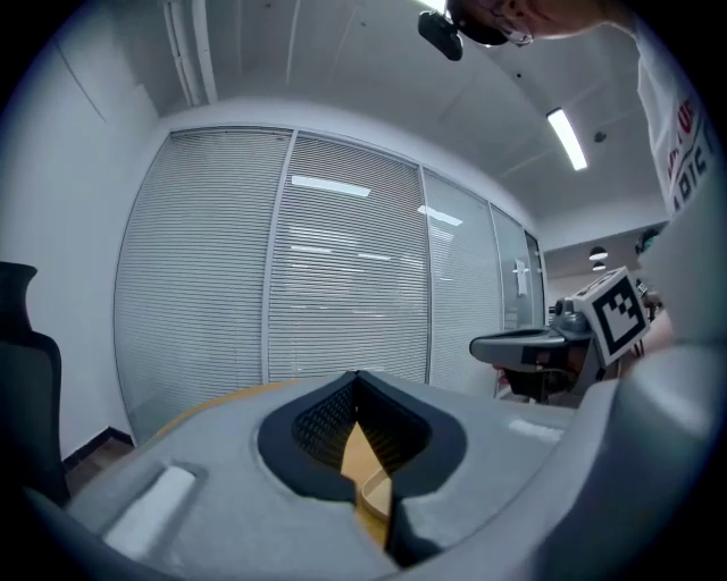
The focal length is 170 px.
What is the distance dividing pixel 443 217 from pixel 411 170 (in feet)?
1.64

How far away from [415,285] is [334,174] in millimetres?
964

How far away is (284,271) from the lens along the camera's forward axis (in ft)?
2.91

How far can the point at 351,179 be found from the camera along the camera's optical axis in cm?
108.7

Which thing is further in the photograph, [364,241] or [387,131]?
[387,131]

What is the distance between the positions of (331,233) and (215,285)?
0.72 metres

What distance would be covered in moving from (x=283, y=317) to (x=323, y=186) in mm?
851

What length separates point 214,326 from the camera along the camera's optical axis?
2.377 ft

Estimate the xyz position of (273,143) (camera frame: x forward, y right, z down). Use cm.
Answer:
(91.0, -63.4, -102.4)

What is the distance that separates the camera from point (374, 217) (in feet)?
3.67

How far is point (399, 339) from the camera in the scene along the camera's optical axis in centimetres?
109.9

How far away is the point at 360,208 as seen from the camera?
1.09 meters

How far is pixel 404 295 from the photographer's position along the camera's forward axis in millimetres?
1144

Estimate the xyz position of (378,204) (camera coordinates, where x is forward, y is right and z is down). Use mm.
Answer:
(1141, 111, -593)

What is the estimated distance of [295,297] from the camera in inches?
35.35

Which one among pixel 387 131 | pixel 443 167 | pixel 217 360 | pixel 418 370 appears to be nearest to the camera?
pixel 217 360

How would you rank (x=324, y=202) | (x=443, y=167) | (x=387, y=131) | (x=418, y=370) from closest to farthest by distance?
(x=324, y=202) < (x=418, y=370) < (x=387, y=131) < (x=443, y=167)

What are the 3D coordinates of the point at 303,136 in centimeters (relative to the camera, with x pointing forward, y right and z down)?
(98.9, -44.1, -113.1)

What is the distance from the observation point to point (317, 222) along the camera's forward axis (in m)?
0.98

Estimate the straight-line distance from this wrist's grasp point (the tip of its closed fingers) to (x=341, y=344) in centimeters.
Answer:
90.5

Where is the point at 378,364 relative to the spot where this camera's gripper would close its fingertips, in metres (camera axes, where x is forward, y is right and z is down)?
(0.921, 0.092, 0.435)

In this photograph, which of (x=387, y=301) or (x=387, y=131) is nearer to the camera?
(x=387, y=301)

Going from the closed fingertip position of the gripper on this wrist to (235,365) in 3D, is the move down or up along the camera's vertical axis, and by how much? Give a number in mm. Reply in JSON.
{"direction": "down", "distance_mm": 363}

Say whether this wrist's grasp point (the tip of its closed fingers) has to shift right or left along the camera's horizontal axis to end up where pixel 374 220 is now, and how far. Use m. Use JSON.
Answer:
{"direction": "right", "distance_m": 0.068}

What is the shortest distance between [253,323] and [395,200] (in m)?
1.25

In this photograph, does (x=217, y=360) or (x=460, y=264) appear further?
(x=460, y=264)

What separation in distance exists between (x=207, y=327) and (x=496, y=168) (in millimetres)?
3830
